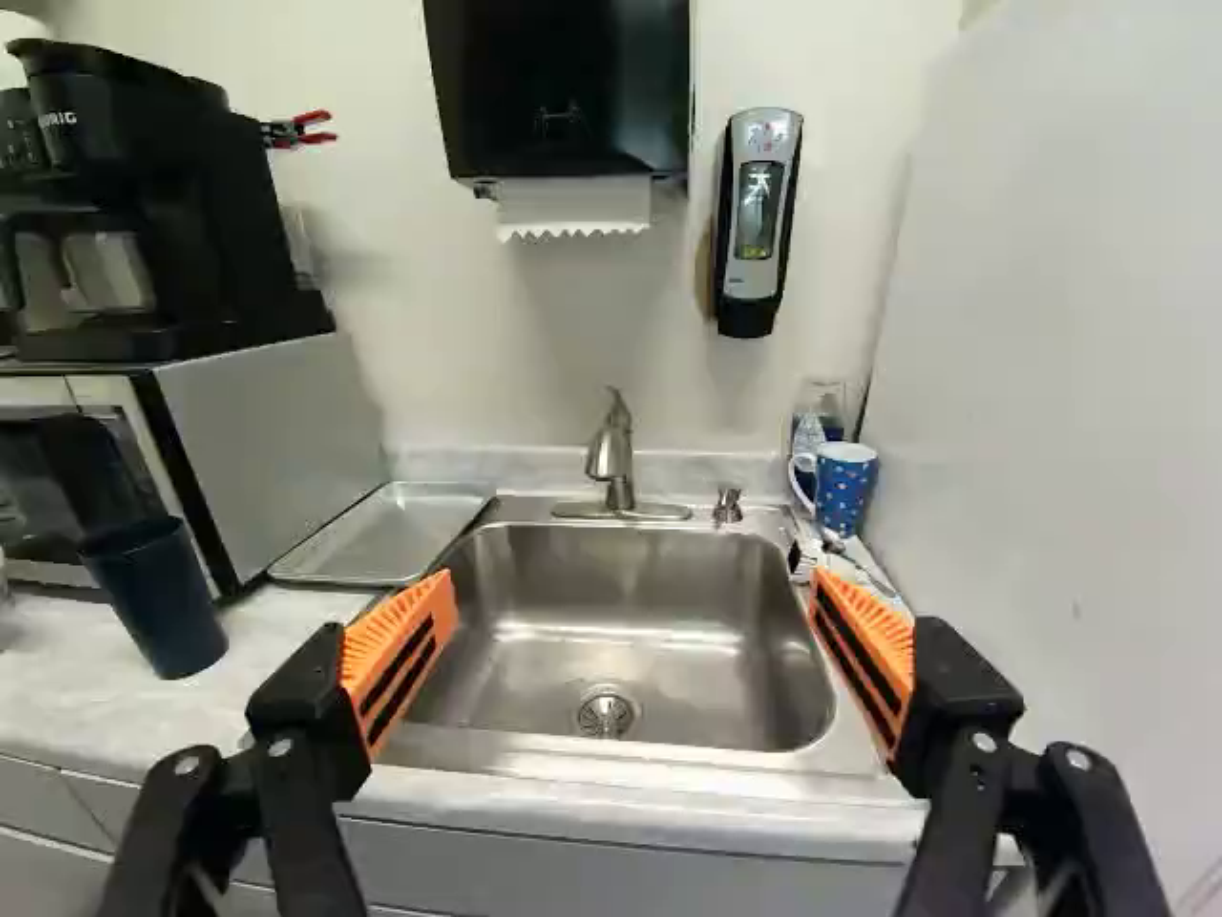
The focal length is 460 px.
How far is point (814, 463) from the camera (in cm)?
77.3
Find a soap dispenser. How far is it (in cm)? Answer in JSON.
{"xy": [758, 218], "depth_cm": 64.8}
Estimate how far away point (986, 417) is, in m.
0.466
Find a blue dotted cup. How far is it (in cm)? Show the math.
Location: (842, 491)
Edge pixels: (844, 537), (848, 444)
Span in pixels = sqrt((848 - 844)^2 + (537 - 444)^2) = 93 px
Physical span ≈ 15.3 cm
Depth = focal length * physical span / span in pixels = 460 * 15.3 / 93 = 75.7 cm
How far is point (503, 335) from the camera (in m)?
0.843
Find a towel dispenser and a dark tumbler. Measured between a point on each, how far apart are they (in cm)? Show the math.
Towel dispenser: at (556, 86), depth ≈ 50.3 cm
Dark tumbler: at (157, 604), depth ≈ 46.5 cm
Gap in the image plane ≈ 70.3 cm
Depth gap = 50.3 - 46.5 = 3.8 cm
Distance = sqrt(gap in the image plane^2 + depth gap^2) = sqrt(70.3^2 + 3.8^2) = 70.4 cm
